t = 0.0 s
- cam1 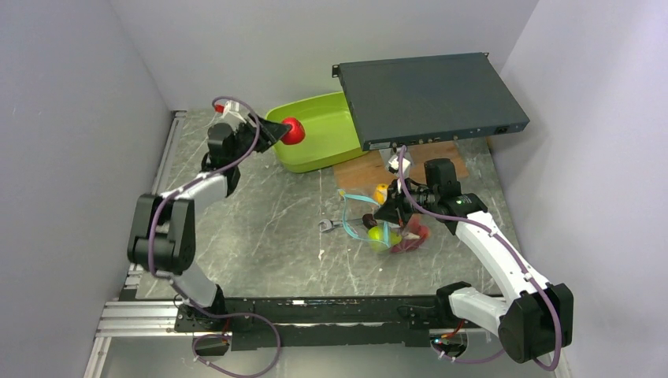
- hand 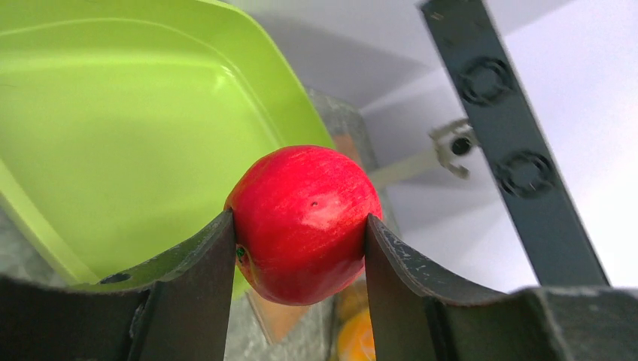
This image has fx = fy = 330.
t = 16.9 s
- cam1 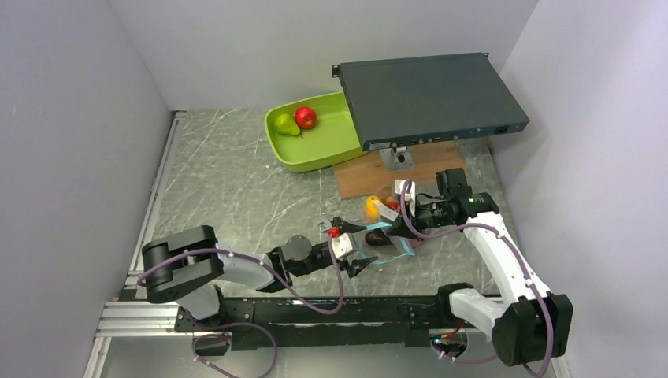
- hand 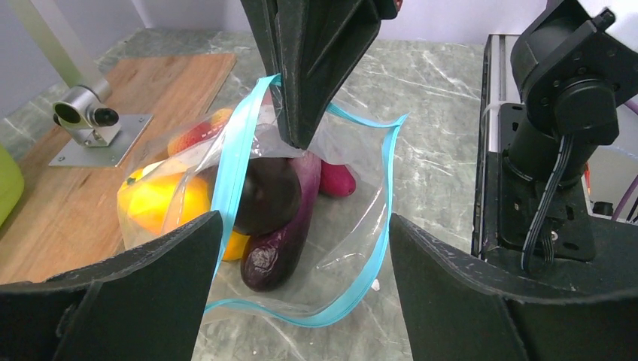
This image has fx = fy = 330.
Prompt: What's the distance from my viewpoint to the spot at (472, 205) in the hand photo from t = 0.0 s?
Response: Depth: 75.7 cm.

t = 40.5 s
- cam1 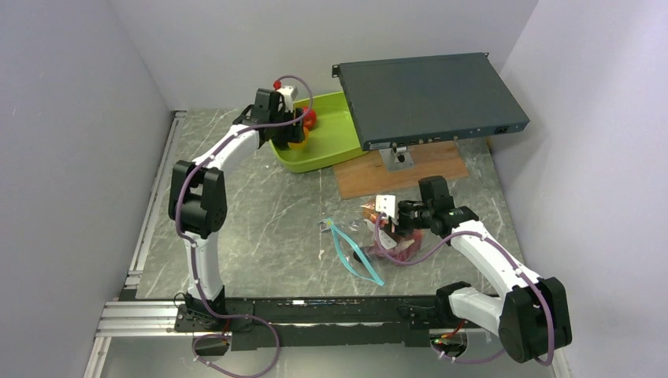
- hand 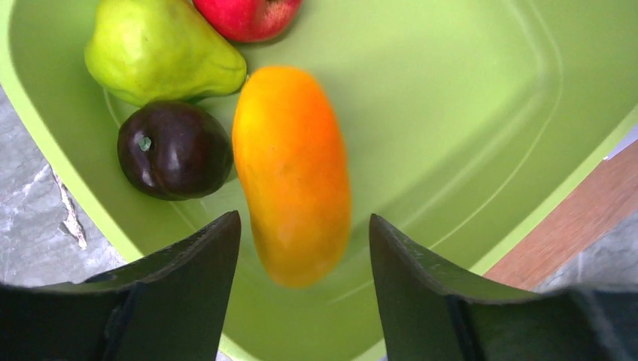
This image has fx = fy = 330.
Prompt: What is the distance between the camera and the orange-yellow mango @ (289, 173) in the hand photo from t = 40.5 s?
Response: Around 15.4 cm.

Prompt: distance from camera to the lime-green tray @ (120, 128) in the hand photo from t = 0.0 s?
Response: Roughly 31.1 cm.

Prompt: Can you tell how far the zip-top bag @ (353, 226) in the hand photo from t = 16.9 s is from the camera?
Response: 31.0 cm or so.

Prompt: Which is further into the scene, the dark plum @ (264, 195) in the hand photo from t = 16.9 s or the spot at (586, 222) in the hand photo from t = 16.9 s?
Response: Looks like the spot at (586, 222) in the hand photo from t = 16.9 s.

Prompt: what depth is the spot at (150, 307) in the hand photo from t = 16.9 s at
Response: Roughly 8.6 cm.

